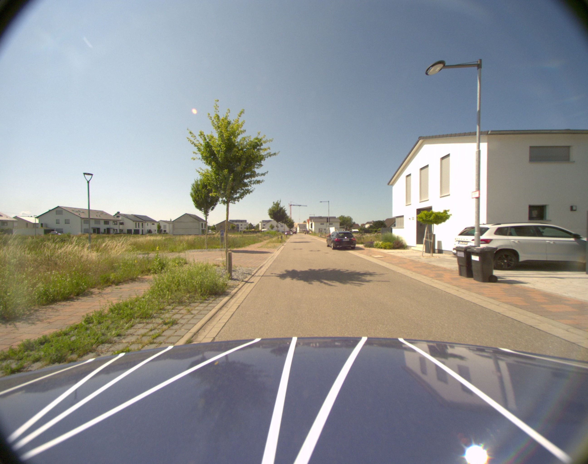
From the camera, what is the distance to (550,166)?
29.7 ft

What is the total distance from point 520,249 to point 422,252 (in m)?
6.57

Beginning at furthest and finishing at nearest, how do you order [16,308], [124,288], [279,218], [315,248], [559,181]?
1. [279,218]
2. [315,248]
3. [559,181]
4. [124,288]
5. [16,308]

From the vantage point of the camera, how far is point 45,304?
4121 mm

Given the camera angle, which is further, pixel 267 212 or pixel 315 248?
pixel 267 212

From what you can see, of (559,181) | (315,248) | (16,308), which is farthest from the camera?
(315,248)

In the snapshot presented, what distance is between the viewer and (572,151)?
9.11 metres

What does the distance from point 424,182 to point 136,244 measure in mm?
22011

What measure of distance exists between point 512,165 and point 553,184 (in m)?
1.95

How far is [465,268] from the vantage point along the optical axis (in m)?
6.05

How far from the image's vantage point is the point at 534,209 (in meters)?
9.29

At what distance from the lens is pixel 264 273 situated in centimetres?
832

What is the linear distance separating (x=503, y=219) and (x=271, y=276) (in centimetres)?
1044

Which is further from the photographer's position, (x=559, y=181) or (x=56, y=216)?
(x=56, y=216)

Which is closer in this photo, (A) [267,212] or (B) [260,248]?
(B) [260,248]

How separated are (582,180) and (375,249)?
407 inches

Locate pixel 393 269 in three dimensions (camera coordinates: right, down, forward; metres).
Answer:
(4.06, 1.43, 8.48)

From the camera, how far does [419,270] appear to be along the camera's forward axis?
7.96m

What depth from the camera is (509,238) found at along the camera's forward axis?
23.0 feet

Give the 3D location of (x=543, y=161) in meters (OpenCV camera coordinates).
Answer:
(11.05, -3.24, 9.17)

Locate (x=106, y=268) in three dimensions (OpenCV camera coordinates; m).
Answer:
(-6.31, 1.15, 6.92)

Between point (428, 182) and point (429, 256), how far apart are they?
5100 mm

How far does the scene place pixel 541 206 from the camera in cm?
908
